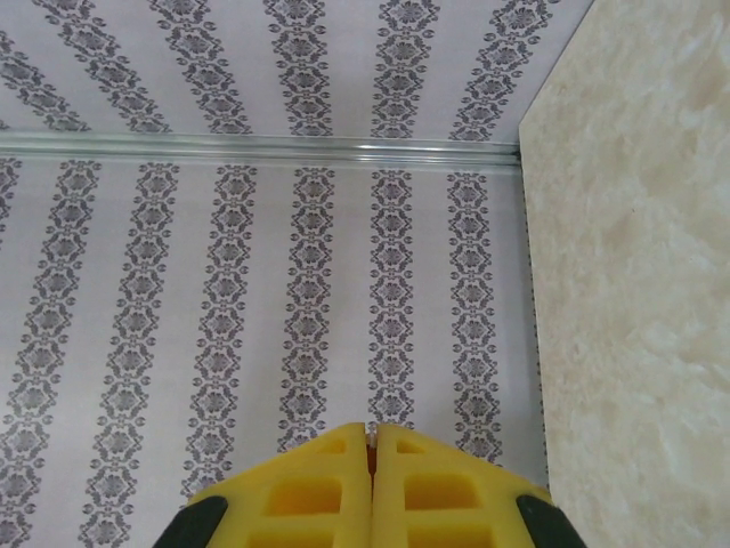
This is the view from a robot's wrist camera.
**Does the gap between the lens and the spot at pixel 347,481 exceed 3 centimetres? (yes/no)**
yes

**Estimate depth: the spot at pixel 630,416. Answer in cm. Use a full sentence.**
Relative to the camera, the spot at pixel 630,416 sits at a depth of 41.6 centimetres.

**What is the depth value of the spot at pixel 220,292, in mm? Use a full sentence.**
The distance from the camera to the spot at pixel 220,292 is 723 millimetres.

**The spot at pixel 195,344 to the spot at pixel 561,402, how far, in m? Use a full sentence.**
The direct distance between the spot at pixel 195,344 and the spot at pixel 561,402 works out to 0.533 metres.

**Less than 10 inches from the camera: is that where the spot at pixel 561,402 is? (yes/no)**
no

